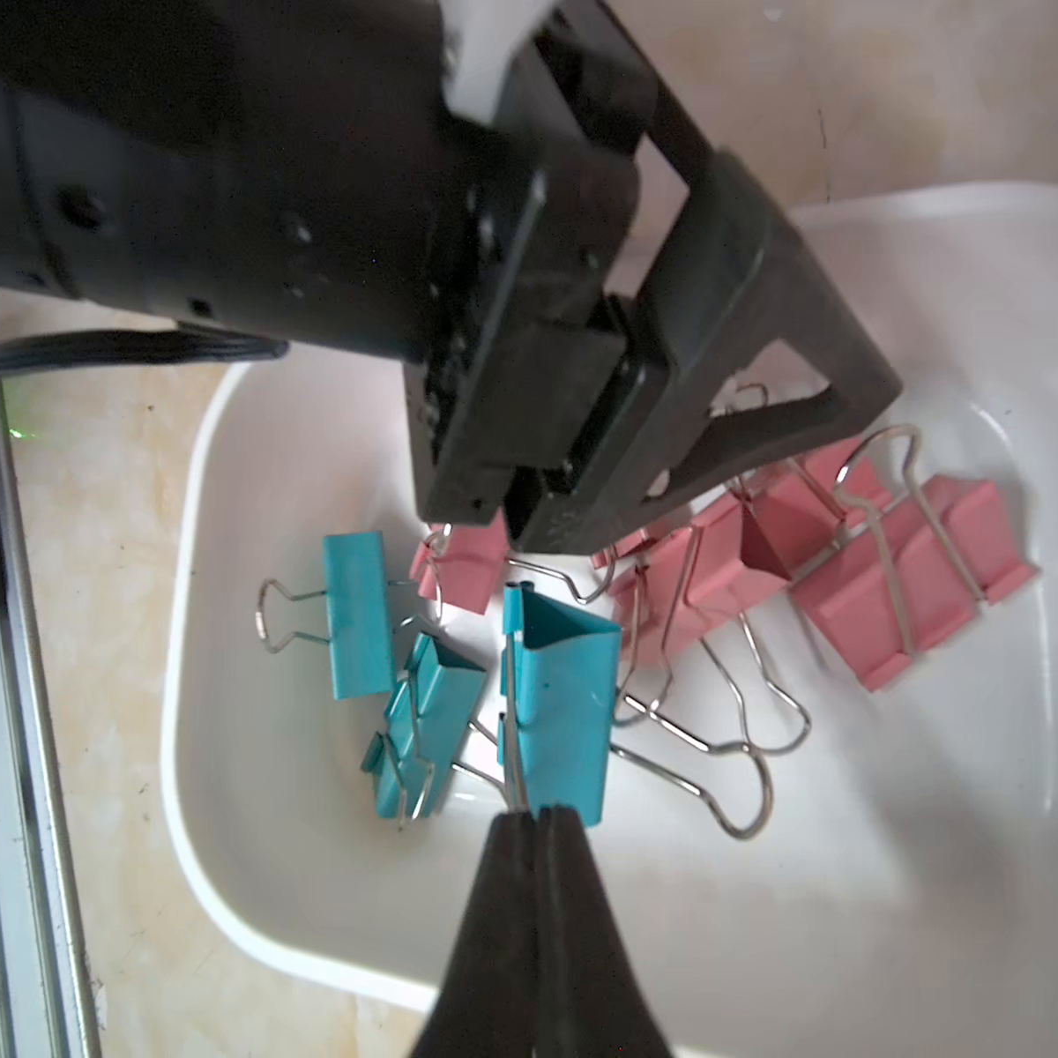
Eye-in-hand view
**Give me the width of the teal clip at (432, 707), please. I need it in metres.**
0.027m.

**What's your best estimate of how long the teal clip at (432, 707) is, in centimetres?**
5.5cm.

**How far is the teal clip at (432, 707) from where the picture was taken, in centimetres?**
18.7cm.

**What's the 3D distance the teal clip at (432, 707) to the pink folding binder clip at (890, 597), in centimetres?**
13.3cm.

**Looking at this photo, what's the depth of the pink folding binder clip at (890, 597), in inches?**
6.0in.

